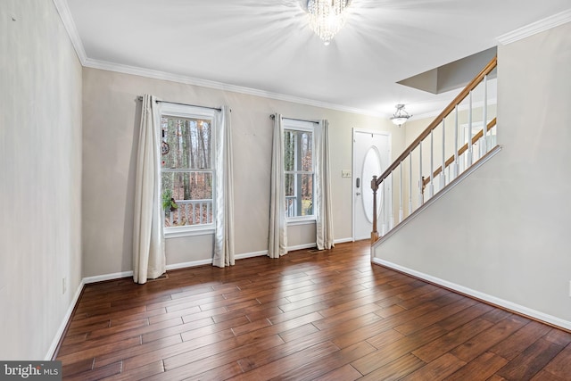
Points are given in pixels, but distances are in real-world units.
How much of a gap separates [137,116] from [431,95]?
422cm

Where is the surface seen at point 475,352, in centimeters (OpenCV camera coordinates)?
(132, 113, 194)

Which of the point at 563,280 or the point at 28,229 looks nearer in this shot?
the point at 28,229

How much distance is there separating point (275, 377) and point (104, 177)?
112 inches

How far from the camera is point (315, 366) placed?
70.9 inches

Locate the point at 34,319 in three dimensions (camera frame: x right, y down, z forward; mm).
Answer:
(-1417, 730, 1570)

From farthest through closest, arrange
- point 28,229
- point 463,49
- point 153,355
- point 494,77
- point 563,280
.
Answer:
point 494,77 → point 463,49 → point 563,280 → point 153,355 → point 28,229

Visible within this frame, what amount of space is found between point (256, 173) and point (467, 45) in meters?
2.94

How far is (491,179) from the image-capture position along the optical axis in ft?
8.79

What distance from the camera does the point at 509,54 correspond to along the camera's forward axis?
2578 millimetres

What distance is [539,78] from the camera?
239 centimetres

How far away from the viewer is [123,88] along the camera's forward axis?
10.8ft

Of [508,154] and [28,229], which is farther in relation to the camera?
[508,154]

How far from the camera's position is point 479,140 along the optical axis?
3.15 metres

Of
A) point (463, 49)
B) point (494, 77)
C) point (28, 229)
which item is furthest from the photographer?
point (494, 77)

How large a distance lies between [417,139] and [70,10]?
11.8 ft

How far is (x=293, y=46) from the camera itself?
282 centimetres

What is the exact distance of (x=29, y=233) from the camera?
1536 millimetres

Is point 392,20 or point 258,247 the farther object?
point 258,247

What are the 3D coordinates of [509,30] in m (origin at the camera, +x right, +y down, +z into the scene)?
(1.99, -1.41, 2.46)

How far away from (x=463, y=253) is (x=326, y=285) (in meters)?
1.49

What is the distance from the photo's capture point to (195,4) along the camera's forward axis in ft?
6.98

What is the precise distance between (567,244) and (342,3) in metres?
2.60
